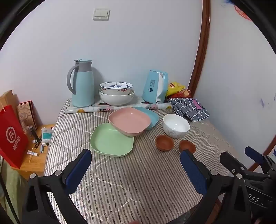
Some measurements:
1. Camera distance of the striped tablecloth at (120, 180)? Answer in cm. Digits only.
25.2
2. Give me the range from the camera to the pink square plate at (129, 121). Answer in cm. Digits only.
41.4
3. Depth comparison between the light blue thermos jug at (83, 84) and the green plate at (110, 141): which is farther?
light blue thermos jug
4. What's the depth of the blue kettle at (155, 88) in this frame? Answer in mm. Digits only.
583
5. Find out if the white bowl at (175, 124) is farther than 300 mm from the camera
yes
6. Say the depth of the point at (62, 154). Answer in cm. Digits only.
27.1
